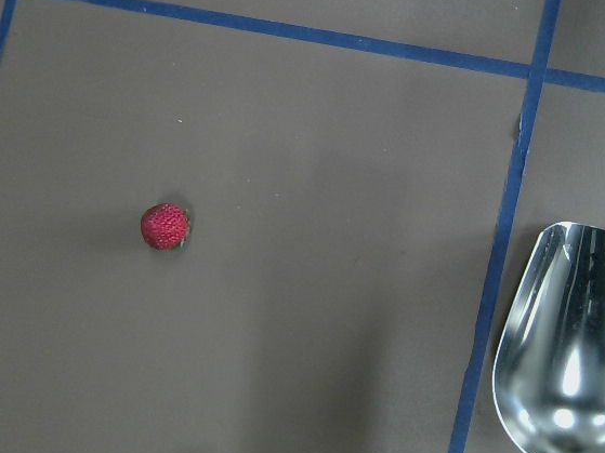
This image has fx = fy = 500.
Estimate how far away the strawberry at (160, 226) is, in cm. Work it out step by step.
Real span ≈ 3.1 cm
Endpoints: (141, 226), (188, 226)
Span in pixels = 188 - 141 = 47 px
Distance = focal length · real span / span in pixels = 500 · 3.1 / 47 = 33.0 cm
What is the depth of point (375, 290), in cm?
34.5
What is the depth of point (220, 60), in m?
0.365
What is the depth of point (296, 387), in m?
0.348
